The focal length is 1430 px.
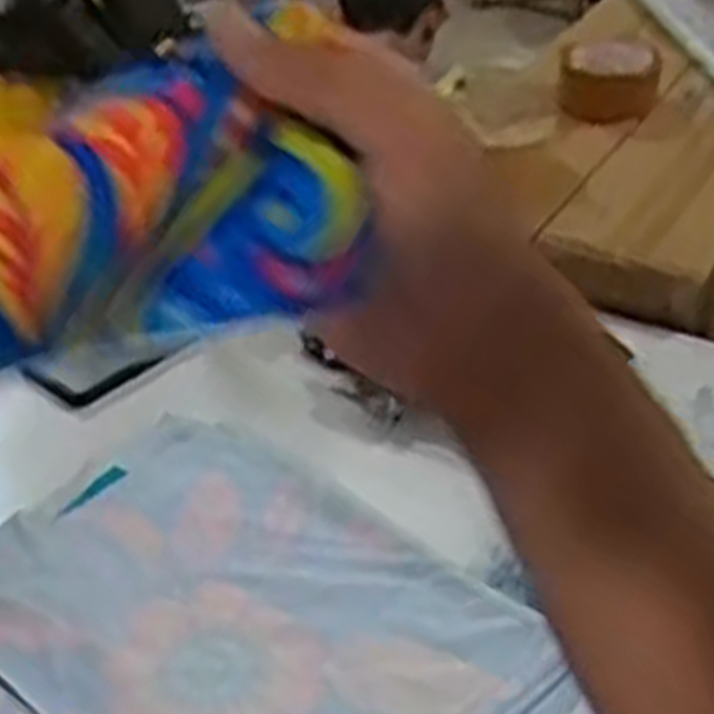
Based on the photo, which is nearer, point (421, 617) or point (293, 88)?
point (293, 88)

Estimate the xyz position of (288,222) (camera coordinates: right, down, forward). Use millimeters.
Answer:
(-21, -42, 451)

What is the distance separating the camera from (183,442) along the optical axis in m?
1.03

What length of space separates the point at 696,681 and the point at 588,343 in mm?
106

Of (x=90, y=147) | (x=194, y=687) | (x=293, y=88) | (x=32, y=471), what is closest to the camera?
(x=90, y=147)

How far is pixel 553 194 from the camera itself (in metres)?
1.38

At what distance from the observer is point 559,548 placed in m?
0.43

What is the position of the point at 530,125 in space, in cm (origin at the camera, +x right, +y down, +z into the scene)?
(15.6, -20.7, 132.0)

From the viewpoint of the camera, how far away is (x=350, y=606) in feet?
2.95

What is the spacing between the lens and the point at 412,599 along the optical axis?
89.9 centimetres

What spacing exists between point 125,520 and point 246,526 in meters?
0.08

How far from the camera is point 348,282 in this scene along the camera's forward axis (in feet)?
1.45

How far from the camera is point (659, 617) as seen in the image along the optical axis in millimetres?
420

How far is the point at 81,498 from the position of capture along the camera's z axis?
97.0 cm

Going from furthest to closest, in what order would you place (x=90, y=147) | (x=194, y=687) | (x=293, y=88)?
(x=194, y=687) → (x=293, y=88) → (x=90, y=147)

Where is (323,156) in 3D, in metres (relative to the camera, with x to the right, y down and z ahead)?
(-0.011, -0.062, 0.453)

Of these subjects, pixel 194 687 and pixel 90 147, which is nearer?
pixel 90 147

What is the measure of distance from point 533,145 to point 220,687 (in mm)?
670

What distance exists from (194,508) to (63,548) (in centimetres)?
9.2

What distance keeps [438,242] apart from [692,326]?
2.669ft

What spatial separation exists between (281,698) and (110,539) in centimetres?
17.5

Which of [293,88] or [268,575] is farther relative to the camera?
[268,575]

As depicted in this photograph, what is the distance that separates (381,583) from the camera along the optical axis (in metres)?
0.91
